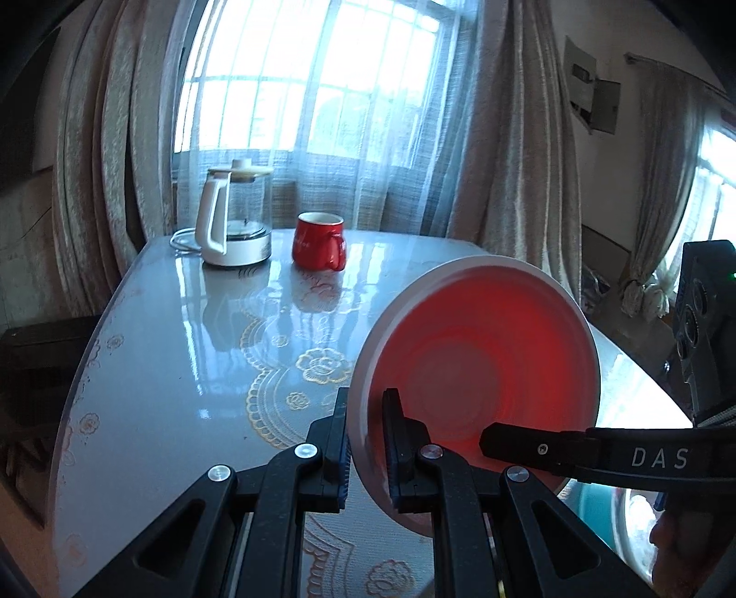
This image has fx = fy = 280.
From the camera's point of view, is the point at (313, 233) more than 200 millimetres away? Yep.
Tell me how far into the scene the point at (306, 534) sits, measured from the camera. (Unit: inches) Estimated at 5.7 inches.
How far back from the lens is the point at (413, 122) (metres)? It's about 0.892 metres away.
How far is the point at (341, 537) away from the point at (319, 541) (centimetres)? Approximately 1.6 centimetres.
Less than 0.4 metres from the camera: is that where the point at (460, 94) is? Nope.
